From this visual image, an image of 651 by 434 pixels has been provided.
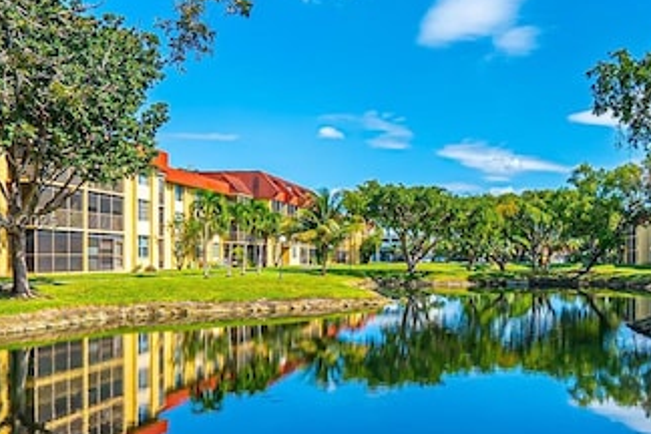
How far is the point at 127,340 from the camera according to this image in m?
23.6

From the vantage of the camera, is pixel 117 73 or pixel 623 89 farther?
pixel 117 73

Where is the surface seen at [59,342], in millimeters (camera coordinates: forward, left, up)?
(22797, 8336, -4069)

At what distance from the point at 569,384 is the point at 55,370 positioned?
12.6 m

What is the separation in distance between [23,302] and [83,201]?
19.7m

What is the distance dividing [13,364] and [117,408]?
6.35 metres

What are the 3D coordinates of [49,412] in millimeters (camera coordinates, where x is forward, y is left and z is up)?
(13006, 4931, -3611)

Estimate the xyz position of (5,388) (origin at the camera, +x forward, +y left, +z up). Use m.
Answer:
(15.21, 6.62, -3.66)

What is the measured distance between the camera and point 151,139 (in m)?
31.1

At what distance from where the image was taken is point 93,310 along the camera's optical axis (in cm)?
2911

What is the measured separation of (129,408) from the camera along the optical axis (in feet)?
44.4

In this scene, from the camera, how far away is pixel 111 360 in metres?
19.2

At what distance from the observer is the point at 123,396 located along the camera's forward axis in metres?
14.6

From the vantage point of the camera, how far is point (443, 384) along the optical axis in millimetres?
15228

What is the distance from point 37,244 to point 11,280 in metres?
8.48

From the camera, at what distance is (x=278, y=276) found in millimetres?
45195

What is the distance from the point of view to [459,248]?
68.3 meters

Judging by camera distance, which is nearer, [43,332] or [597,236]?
[43,332]

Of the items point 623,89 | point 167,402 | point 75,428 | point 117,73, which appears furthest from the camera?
point 117,73

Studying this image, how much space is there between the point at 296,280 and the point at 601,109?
24.4 m

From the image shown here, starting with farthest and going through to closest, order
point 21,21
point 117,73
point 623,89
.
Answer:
point 117,73 > point 623,89 > point 21,21

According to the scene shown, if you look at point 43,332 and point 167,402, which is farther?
point 43,332

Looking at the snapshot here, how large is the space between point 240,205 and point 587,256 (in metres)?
37.6
